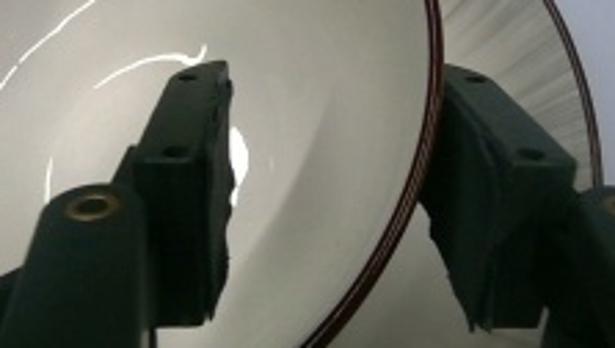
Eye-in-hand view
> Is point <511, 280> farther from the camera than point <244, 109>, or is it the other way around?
point <244, 109>
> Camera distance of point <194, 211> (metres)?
0.079 metres
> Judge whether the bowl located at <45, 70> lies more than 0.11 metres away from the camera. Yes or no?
yes
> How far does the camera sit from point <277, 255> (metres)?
0.140 metres
